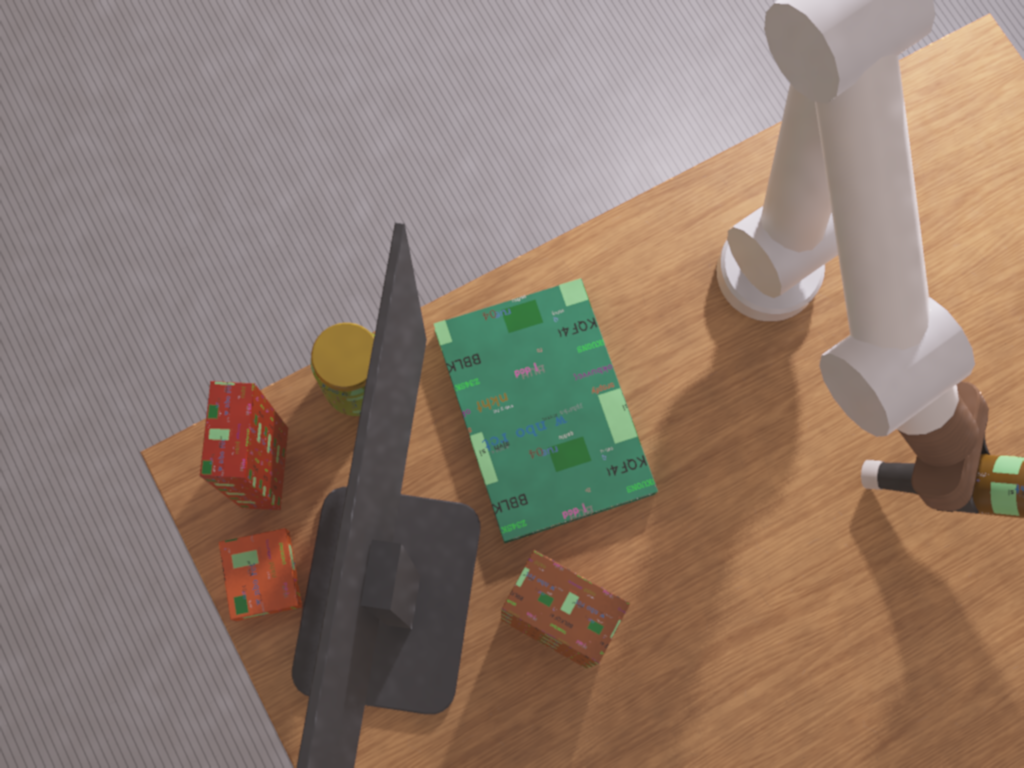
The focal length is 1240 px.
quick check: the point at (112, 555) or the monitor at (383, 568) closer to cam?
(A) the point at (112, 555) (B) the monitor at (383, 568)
B
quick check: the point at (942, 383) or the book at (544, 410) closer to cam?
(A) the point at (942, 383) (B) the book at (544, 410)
A
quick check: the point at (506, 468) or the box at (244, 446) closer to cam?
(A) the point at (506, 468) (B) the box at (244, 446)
B
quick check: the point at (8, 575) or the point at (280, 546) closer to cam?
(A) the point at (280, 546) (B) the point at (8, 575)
A
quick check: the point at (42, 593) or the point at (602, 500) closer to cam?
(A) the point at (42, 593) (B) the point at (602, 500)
B
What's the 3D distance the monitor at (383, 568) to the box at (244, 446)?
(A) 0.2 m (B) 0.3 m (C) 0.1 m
A
